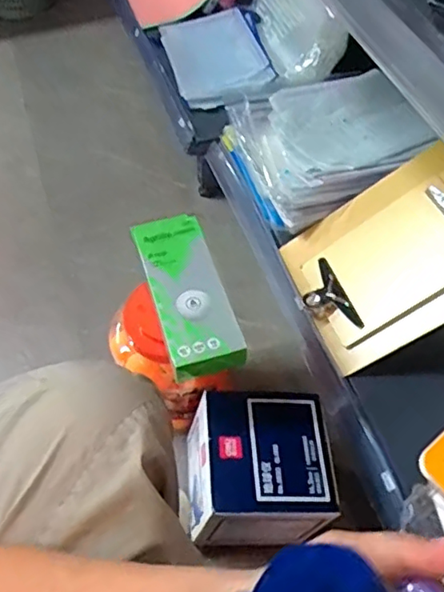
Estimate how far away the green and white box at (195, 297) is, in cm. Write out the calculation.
Edges: (165, 218), (215, 373)
Actual size ≈ 18.9 cm
Size in pixels = √((215 − 165)² + (373 − 218)²) = 163 px
Focal length ≈ 580 px
Distance = focal length × actual size / size in pixels = 580 × 18.9 / 163 = 67.3 cm
